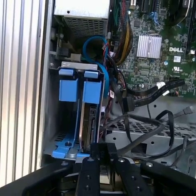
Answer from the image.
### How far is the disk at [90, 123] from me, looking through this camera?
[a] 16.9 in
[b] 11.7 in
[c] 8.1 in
c

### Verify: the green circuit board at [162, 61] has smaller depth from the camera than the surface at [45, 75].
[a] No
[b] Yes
a

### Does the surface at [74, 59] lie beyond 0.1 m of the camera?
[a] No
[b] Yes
b

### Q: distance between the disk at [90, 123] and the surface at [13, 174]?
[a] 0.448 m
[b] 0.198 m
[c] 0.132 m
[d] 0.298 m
d

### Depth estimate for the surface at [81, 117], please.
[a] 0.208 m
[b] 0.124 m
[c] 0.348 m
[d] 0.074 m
a

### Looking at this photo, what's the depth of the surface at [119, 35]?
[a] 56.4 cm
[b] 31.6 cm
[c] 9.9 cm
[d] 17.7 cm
b

